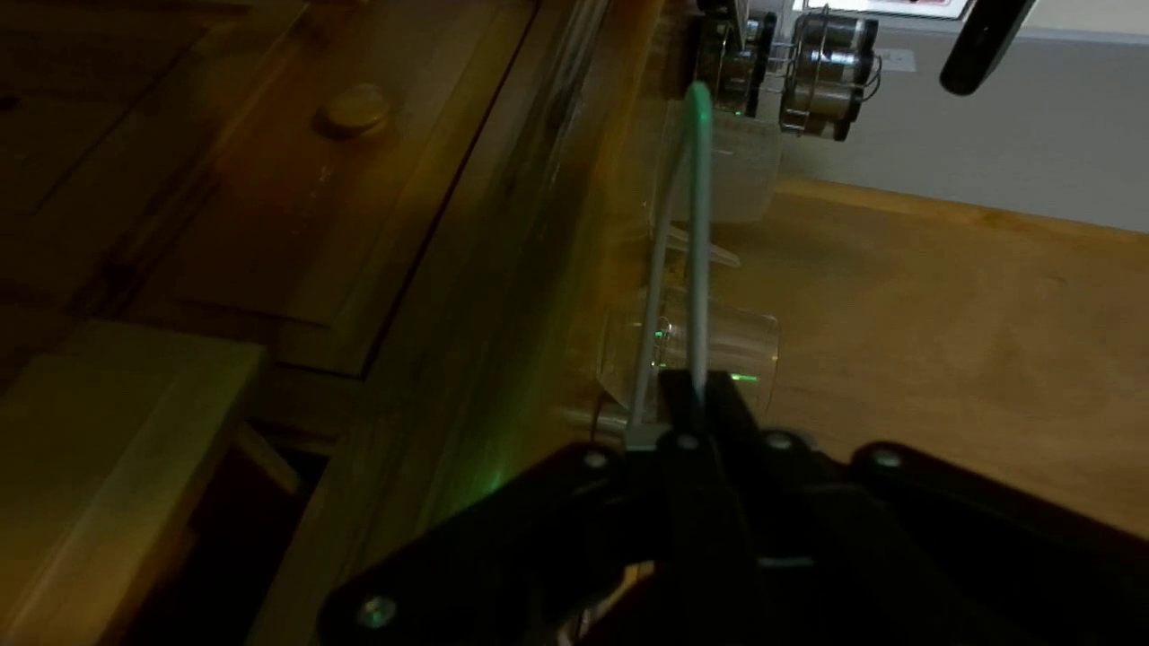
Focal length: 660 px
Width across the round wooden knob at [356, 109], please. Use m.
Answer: about 0.043 m
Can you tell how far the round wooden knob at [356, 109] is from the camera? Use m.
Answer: about 0.451 m
